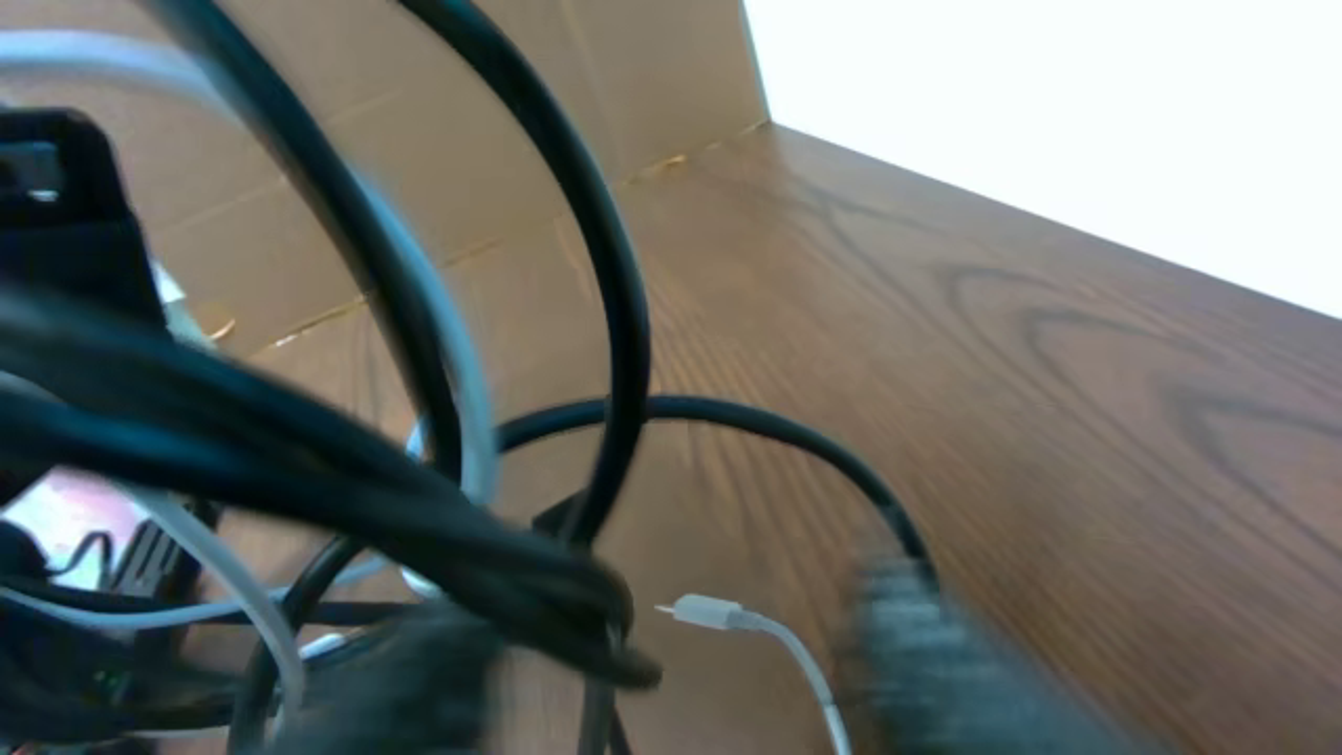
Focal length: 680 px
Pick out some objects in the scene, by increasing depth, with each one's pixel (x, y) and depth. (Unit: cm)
1. white usb cable: [713, 613], 35.2 cm
2. cardboard box: [644, 82], 88.9 cm

